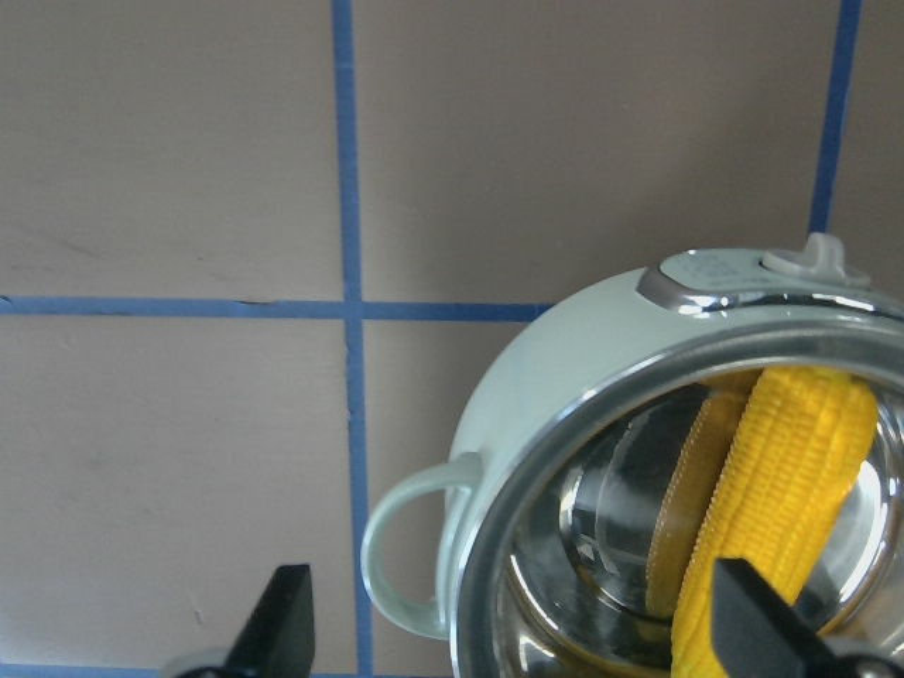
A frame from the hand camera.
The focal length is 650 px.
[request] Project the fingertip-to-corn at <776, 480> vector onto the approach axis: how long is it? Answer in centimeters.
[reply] 10.3
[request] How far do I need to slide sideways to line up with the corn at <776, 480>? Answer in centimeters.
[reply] right by 11.7
